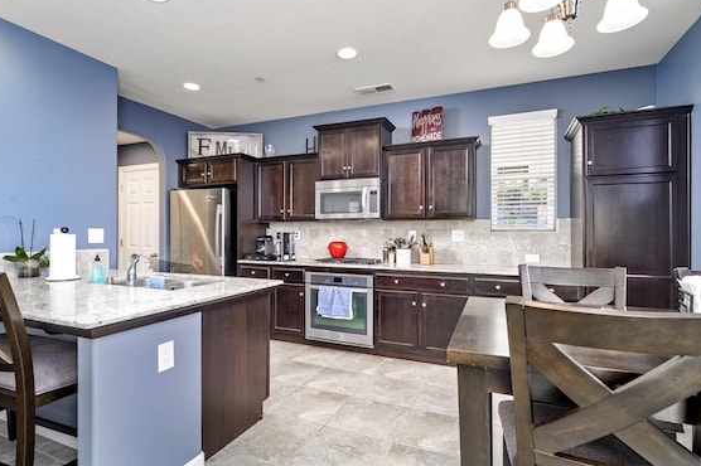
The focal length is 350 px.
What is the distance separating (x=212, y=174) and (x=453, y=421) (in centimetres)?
385

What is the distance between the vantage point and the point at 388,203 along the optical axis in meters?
4.02

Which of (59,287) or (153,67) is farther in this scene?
(153,67)

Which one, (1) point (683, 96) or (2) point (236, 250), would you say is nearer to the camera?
(1) point (683, 96)

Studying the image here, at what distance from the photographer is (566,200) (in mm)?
3624

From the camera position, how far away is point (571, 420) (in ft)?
2.95

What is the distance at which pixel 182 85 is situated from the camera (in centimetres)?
374

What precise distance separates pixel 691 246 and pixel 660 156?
705mm

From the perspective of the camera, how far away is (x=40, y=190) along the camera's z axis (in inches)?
111

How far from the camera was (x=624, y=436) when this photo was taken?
89cm

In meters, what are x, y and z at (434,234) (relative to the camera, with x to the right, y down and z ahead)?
(0.96, 0.02, 4.11)

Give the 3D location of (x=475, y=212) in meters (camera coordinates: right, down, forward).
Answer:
(1.38, -0.23, 3.93)

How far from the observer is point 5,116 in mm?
2593

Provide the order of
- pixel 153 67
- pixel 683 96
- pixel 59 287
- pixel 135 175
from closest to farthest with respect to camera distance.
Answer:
pixel 59 287, pixel 683 96, pixel 153 67, pixel 135 175

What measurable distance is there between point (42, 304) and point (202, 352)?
0.74 metres

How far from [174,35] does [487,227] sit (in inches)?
136

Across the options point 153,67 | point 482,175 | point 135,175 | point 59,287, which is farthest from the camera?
point 135,175

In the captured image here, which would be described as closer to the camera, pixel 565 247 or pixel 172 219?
pixel 565 247

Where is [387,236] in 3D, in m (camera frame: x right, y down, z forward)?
(0.45, 0.04, 4.31)

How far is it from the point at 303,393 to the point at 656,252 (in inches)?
116

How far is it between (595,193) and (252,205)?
3.71m

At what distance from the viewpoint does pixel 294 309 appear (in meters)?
4.04

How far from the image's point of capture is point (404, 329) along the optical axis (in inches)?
141
